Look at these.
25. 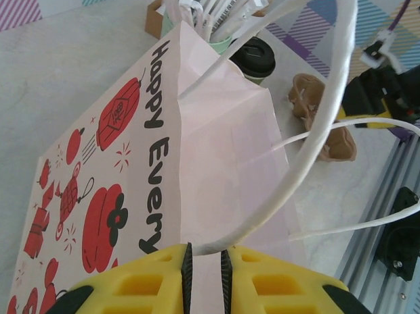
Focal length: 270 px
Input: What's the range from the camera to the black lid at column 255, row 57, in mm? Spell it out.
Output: four hundred forty-seven millimetres
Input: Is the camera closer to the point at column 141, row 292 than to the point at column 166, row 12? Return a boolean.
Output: true
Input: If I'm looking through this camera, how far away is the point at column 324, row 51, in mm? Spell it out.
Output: seven hundred thirty-nine millimetres
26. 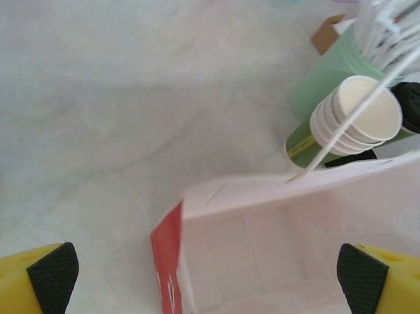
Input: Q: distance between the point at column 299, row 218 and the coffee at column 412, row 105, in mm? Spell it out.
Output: two hundred thirty-five millimetres
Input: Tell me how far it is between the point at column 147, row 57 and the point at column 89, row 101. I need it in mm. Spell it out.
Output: one hundred twenty-six millimetres
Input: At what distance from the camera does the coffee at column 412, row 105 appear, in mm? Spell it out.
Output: three hundred ninety-three millimetres
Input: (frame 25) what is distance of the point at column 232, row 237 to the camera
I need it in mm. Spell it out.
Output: eighty-five millimetres
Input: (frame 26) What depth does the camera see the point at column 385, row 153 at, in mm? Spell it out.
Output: five hundred fourteen millimetres
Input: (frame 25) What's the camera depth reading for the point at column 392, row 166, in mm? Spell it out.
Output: six hundred twenty millimetres
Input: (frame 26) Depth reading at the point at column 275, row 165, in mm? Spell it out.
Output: four hundred forty millimetres
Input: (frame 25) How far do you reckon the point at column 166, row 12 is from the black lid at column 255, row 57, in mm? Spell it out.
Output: one hundred sixty-one millimetres
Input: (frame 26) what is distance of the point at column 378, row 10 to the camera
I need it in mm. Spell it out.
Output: three hundred two millimetres
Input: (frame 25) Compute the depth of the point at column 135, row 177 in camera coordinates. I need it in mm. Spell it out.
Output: one hundred fifty-two millimetres
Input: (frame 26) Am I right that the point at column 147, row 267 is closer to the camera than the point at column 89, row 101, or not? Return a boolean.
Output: true
